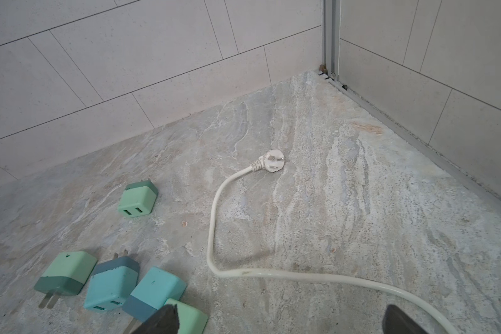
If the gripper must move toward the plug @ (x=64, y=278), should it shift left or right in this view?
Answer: Left.
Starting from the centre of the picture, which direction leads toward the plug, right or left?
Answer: Left.
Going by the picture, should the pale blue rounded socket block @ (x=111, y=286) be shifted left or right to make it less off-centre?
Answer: Right.
